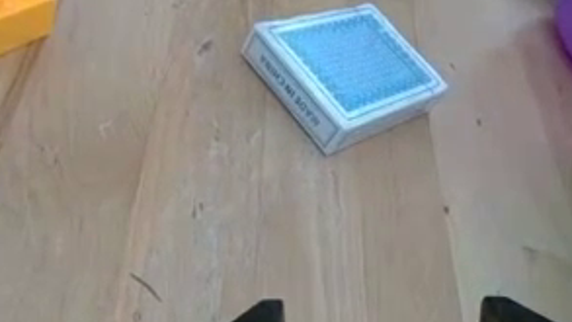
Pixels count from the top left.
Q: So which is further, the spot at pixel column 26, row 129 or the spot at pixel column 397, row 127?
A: The spot at pixel column 397, row 127, by depth.
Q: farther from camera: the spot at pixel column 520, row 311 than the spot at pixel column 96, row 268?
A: Nope
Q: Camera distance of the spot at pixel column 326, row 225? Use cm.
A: The camera is 25.8 cm from the spot at pixel column 326, row 225.
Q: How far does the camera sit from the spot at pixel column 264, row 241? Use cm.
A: It's 23.9 cm away.
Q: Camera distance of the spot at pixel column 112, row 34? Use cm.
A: Its depth is about 27.4 cm.
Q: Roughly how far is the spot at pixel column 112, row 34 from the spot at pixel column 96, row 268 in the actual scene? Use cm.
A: It's about 11.3 cm.
